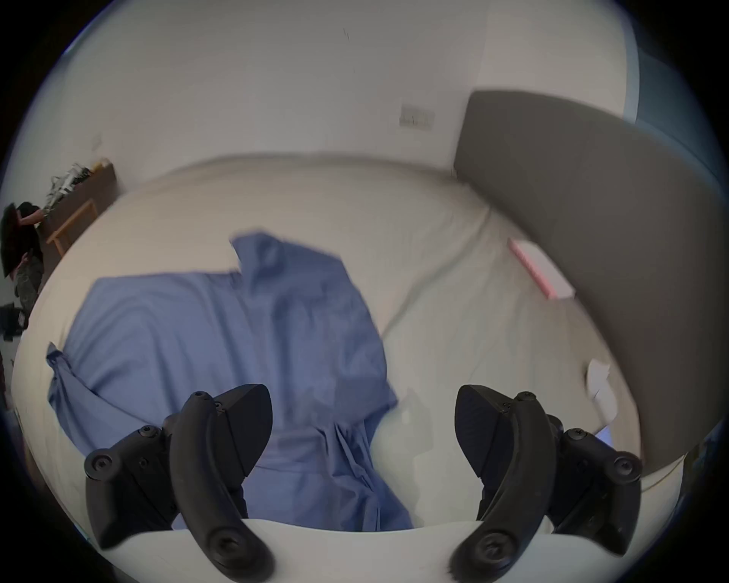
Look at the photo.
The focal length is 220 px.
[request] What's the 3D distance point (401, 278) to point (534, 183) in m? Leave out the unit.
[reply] 0.601
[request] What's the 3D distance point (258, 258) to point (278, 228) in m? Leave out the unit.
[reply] 0.150
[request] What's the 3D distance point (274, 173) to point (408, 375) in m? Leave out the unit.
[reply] 0.807
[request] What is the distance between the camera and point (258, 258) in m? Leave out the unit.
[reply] 0.301
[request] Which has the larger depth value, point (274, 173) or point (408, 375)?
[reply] point (274, 173)
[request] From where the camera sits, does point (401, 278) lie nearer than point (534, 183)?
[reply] Yep
